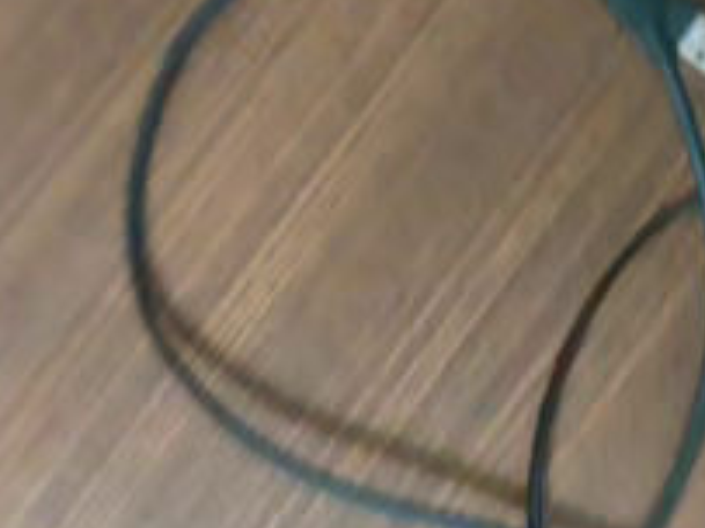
Operator: How far into the scene is the surface at (210,467), counting from the camera?
Robot: approx. 305 mm
Operator: From where this photo was taken, how far away is the surface at (237,182)?
Robot: approx. 319 mm
Operator: what is distance of the surface at (435,297) to the camera
Robot: approx. 298 mm
Operator: Determine whether the surface at (453,505) is located at a distance greater than 630 mm from the camera.
Robot: no
Operator: Depth of the surface at (32,380) from the viewer?
Robot: approx. 323 mm
Operator: How far back from the lens is the surface at (161,175)?
Robot: approx. 326 mm
Operator: What's the distance to the surface at (474,85) from the camera position?
Robot: approx. 307 mm
